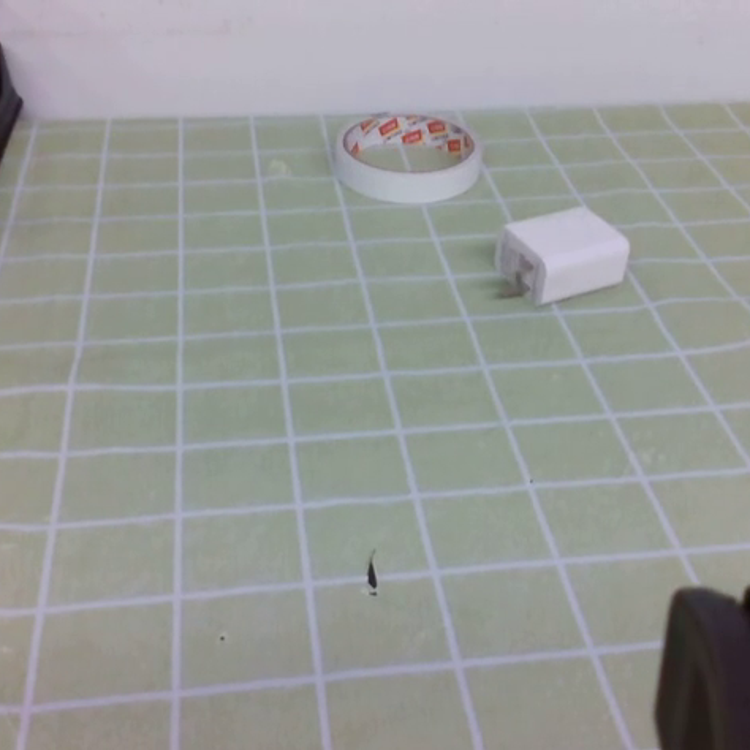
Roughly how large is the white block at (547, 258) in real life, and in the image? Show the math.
Actual size: about 6.7 cm
Endpoints: (498, 270), (626, 240)
Apparent size = sqrt((626 - 498)^2 + (270 - 240)^2) = 131 px
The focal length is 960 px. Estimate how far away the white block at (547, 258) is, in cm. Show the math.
Distance from the camera = focal length * actual size / apparent size = 960 * 6.7 / 131 = 49.1 cm
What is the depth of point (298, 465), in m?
0.405
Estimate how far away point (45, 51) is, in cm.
64.6
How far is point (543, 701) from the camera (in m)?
0.323
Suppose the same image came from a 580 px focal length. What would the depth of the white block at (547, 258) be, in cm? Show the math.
Distance from the camera = focal length * actual size / apparent size = 580 * 6.7 / 131 = 29.7 cm
